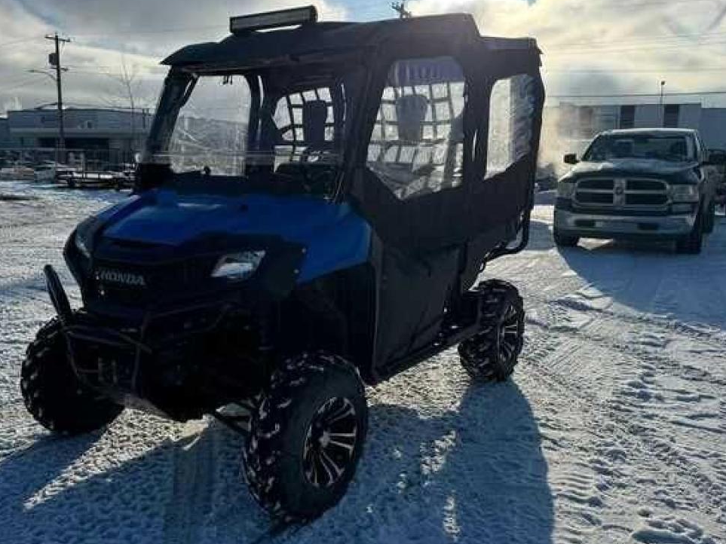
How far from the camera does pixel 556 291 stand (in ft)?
27.5

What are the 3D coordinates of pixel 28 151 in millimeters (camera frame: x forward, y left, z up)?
(40939, 20506, 7420)

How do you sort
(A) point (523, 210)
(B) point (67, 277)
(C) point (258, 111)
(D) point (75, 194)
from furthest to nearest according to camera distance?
(D) point (75, 194) → (B) point (67, 277) → (A) point (523, 210) → (C) point (258, 111)

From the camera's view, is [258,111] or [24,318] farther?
[24,318]

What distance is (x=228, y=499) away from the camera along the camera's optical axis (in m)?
3.37

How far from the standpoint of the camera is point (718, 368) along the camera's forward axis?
219 inches

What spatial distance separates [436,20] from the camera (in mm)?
3859

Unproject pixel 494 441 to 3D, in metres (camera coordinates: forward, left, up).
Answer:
(4.10, -0.77, -1.00)

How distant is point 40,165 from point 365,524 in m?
40.1

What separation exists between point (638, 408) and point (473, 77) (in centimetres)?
244

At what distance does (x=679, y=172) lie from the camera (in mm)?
11162

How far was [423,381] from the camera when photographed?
16.7 feet

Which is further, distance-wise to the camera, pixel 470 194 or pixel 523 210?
pixel 523 210

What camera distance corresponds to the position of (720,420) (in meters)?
4.52

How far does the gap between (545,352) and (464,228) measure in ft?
6.72

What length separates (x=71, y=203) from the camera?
19.5 meters

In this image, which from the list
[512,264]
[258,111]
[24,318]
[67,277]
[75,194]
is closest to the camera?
[258,111]

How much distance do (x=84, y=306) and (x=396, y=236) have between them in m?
1.67

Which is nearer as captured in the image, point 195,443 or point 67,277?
point 195,443

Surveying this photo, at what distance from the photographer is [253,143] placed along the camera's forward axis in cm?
409

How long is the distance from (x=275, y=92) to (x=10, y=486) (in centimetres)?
266

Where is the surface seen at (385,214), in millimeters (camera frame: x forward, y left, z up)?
(3637, -117, 305)

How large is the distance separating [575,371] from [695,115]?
63.8 m
